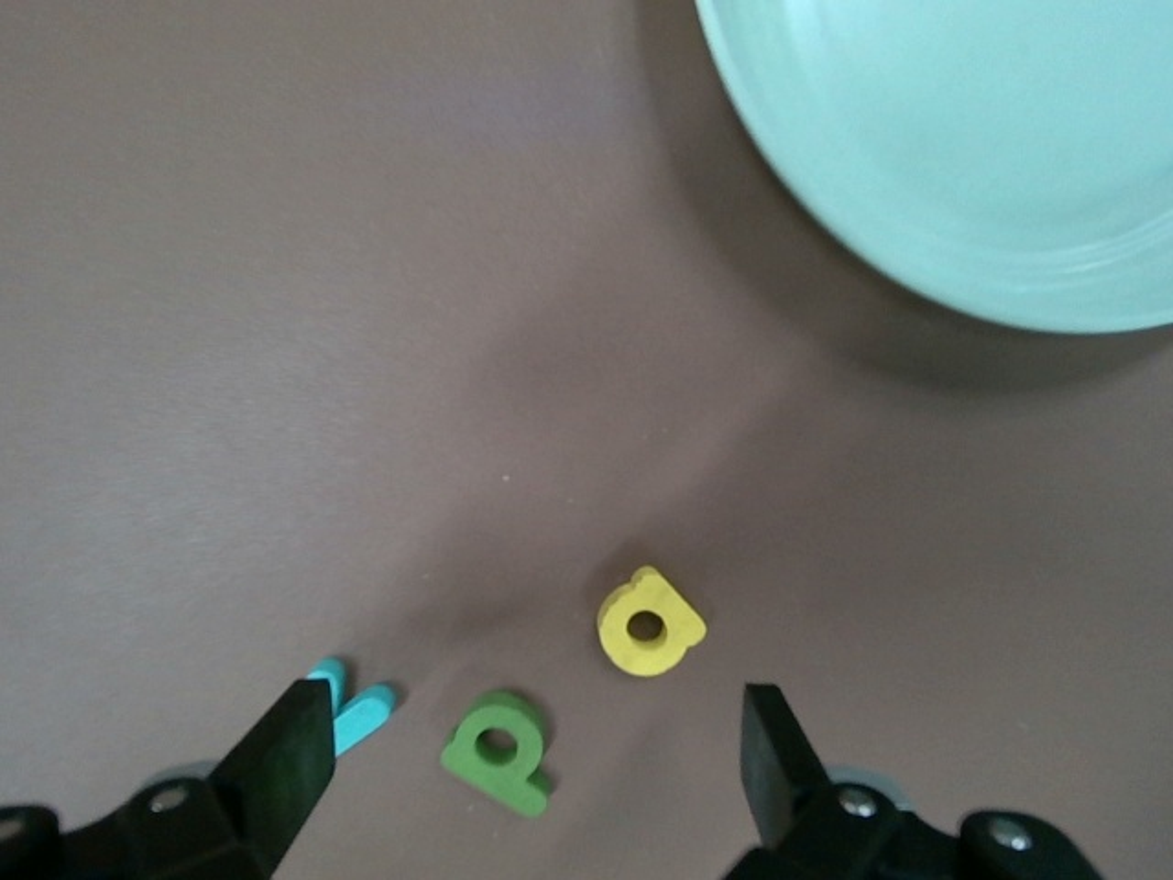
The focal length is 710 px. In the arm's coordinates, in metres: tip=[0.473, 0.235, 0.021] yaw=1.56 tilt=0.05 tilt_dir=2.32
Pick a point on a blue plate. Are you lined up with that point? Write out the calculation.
Blue plate: at (979, 145)
Going straight down, the gripper lands at: (546, 650)
Offset right in the picture ~ 0.115 m
Offset up in the picture ~ 0.133 m
Picture right, in the arm's axes = (cos(yaw), sin(yaw)) = (cos(1.56), sin(1.56)) = (0.011, 1.000)
Picture up, in the arm's axes = (-sin(yaw), cos(yaw)) = (-1.000, 0.011)
Move = offset right * picture right + offset up * picture up = 0.115 * (0.011, 1.000) + 0.133 * (-1.000, 0.011) = (-0.132, 0.116) m
Goal = tip + move = (0.473, 0.235) + (-0.132, 0.116) = (0.341, 0.351) m
Distance to move = sqrt((-0.132)**2 + 0.116**2) = 0.176 m
Lined up (within 0.02 m)? 0.176 >= 0.02, so no
